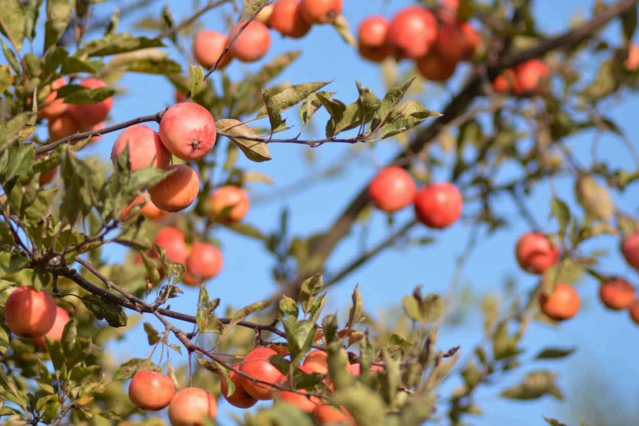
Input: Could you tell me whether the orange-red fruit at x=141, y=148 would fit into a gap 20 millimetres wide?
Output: Nope
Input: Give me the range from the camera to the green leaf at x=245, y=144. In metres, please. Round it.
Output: Looks like 0.68 metres.
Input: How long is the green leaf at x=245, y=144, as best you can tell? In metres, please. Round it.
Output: About 0.05 metres.
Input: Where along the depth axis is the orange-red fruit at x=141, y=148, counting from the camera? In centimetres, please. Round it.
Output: Maybe 66 centimetres.
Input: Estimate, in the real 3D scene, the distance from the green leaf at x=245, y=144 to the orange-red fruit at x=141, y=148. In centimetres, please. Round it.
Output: ~8 centimetres
